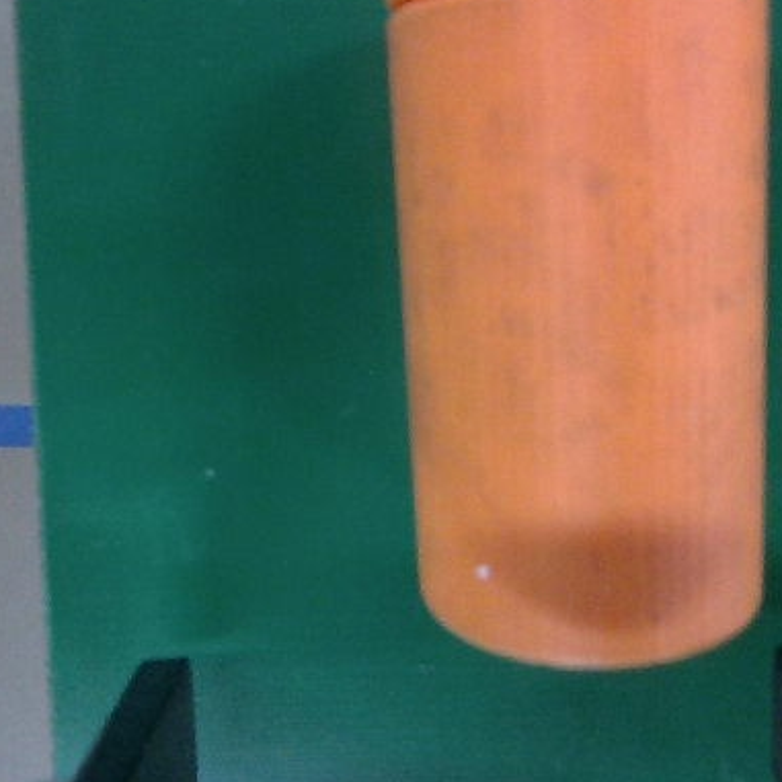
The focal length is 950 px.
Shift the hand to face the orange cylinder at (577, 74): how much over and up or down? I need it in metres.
0.008 meters right, 0.092 meters up
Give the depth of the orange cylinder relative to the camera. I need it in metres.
Approx. 0.108 meters
